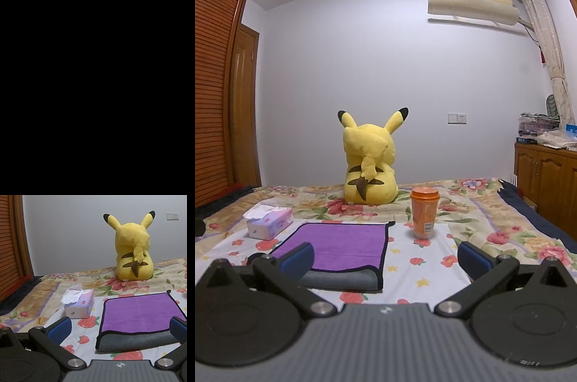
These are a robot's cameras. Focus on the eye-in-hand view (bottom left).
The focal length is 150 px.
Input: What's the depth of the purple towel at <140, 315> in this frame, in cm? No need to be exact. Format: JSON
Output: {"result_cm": 52}
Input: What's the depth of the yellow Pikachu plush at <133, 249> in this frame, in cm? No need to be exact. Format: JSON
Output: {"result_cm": 86}
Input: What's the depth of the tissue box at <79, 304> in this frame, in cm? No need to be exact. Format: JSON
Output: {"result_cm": 56}
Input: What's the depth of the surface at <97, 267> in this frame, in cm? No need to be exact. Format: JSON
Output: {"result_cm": 198}
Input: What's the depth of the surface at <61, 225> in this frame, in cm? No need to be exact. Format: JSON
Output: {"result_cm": 183}
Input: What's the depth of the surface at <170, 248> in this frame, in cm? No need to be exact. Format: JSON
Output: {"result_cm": 175}
